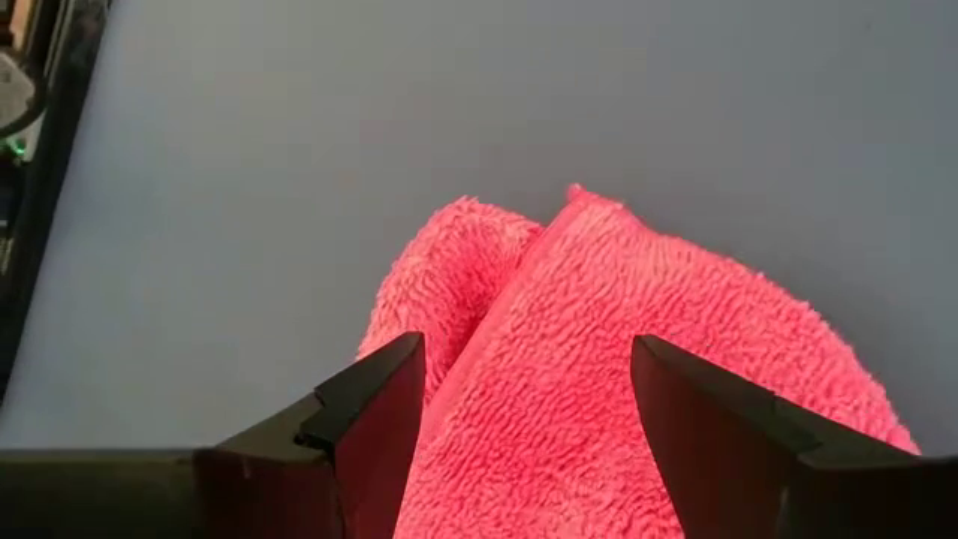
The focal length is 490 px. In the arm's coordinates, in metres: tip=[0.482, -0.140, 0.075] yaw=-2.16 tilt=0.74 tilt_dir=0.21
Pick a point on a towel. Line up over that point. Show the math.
Towel: pixel (530, 300)
Where the gripper would land: (584, 350)
Gap right in the image ≈ -0.014 m
Gap up in the image ≈ 0.015 m
Image right, in the arm's axes = (cos(yaw), sin(yaw)) = (cos(-2.16), sin(-2.16)) = (-0.556, -0.831)
Image up, in the arm's axes = (-sin(yaw), cos(yaw)) = (0.831, -0.556)
Move = gap right * image right + gap up * image up = -0.014 * (-0.556, -0.831) + 0.015 * (0.831, -0.556) = (0.020, 0.003) m
New position = tip + move = (0.482, -0.140) + (0.020, 0.003) = (0.502, -0.137) m
Distance to move = sqrt(0.020^2 + 0.003^2) = 0.02022 m
Lined up to begin with (within 0.02 m)? 0.02022 >= 0.02, so no
